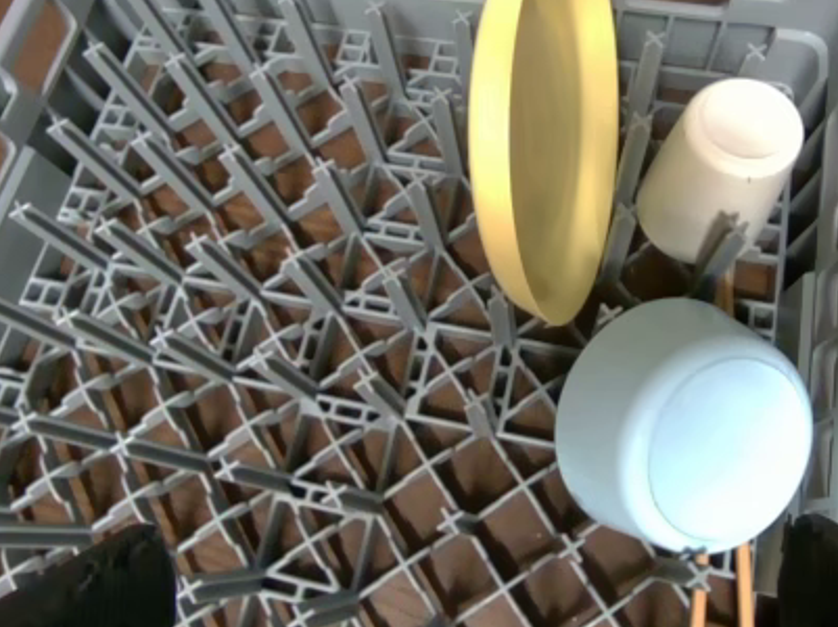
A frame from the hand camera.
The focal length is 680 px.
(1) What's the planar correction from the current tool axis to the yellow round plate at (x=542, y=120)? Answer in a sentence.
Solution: The planar move that aligns the end effector with the yellow round plate at (x=542, y=120) is 38 mm to the right and 10 mm up.
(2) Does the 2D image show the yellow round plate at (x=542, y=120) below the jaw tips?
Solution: No.
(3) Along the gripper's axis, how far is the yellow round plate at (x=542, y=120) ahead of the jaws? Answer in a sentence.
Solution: To be level with the yellow round plate at (x=542, y=120), the gripper must still advance 281 mm.
